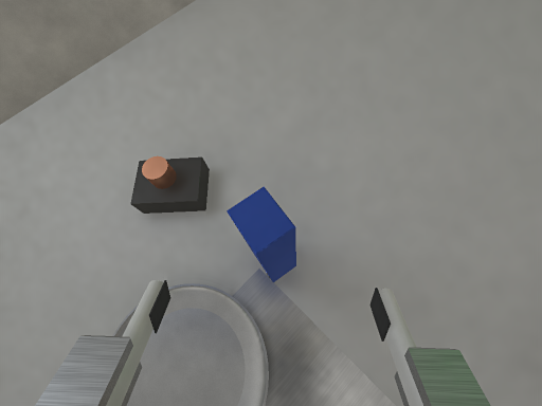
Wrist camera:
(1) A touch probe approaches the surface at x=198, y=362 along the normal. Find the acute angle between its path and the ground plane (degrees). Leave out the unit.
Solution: 90
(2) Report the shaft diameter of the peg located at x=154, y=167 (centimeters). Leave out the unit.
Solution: 2.8
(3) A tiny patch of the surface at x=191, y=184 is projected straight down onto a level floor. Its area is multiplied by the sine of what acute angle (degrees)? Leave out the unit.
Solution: 90
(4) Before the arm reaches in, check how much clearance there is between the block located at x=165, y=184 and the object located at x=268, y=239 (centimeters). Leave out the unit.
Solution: 8.1
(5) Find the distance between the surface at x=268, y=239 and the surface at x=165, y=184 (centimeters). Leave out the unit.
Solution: 18.2
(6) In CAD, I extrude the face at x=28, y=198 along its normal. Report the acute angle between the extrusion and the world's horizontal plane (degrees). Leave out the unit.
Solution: 90
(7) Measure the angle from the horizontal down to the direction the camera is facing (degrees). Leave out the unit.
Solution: 67
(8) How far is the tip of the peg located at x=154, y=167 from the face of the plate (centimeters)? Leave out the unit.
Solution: 2.4
